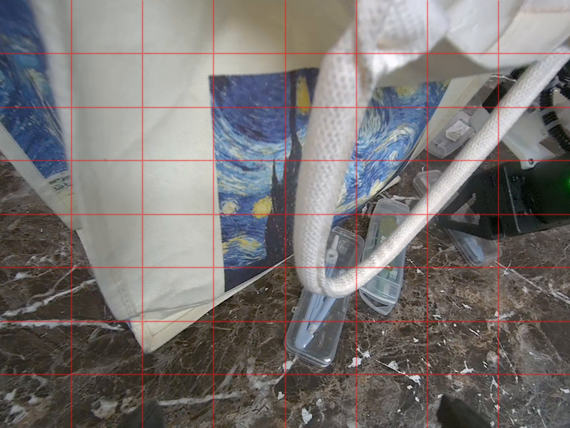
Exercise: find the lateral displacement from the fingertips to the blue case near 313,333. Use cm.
1.2 right
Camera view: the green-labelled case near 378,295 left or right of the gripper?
right
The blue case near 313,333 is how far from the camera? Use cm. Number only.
25.8
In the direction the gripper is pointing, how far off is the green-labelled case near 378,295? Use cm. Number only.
17.9
